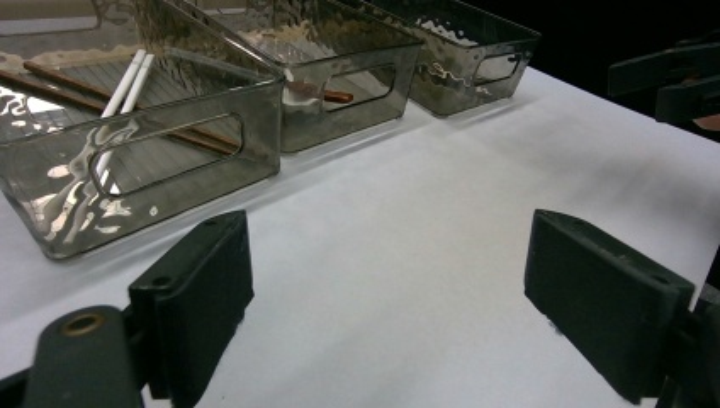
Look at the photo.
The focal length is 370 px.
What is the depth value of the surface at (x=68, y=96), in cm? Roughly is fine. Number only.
31
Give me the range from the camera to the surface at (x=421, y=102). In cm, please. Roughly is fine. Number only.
41
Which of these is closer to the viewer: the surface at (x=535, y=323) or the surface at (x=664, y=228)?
surface at (x=535, y=323)
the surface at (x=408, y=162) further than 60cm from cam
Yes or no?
No
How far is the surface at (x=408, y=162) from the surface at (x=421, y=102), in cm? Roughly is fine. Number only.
11
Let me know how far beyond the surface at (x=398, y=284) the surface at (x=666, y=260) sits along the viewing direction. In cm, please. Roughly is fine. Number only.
6
